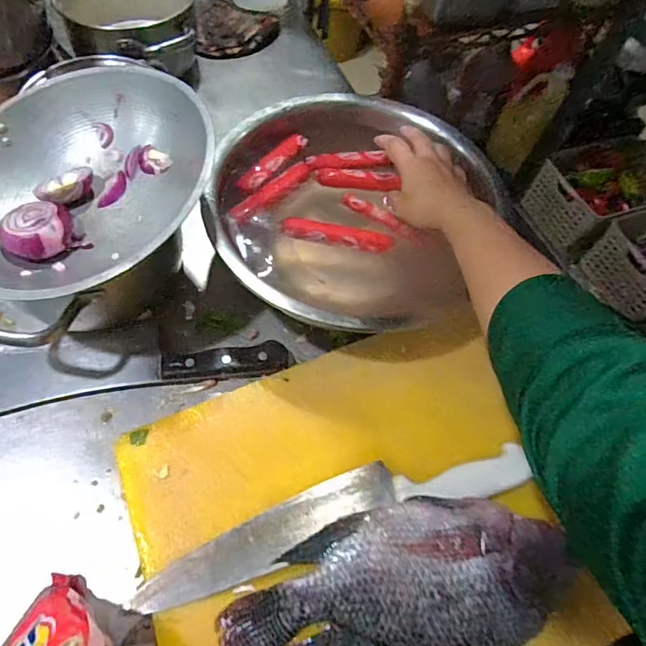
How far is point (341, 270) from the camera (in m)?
0.492
